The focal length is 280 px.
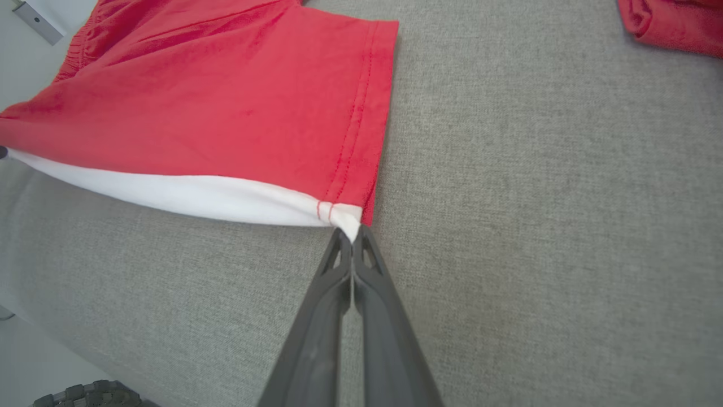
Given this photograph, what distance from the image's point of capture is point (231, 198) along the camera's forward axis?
0.138 metres

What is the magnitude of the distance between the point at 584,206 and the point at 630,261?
2.4 centimetres

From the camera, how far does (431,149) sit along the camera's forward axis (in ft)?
0.431

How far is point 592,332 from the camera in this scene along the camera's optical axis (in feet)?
0.296

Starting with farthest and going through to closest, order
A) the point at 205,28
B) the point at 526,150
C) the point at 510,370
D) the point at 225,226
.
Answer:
the point at 205,28 > the point at 225,226 > the point at 526,150 > the point at 510,370

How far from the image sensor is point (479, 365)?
95 millimetres

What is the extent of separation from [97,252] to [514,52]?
0.271 metres

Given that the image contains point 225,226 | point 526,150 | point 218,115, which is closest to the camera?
point 526,150

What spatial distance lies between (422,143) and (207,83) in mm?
153

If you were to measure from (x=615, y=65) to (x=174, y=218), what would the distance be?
0.244 m

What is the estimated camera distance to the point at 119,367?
0.143 meters

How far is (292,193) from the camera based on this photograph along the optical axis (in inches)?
5.12

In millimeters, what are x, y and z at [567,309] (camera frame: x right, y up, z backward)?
(73, -38, -95)

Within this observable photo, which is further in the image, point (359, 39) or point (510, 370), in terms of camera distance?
point (359, 39)

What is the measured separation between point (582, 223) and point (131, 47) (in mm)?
321

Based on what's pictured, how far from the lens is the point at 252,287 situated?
129 mm

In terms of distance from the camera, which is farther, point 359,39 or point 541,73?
point 359,39

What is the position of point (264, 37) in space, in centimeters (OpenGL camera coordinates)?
(-6.6, 11.4, -18.9)

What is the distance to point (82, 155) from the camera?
18.0 centimetres

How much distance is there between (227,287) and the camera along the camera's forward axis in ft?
0.435

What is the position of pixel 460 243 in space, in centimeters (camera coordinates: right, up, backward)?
(4.1, -1.7, -11.3)

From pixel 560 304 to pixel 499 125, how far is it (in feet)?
0.259

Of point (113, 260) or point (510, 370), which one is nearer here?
point (510, 370)
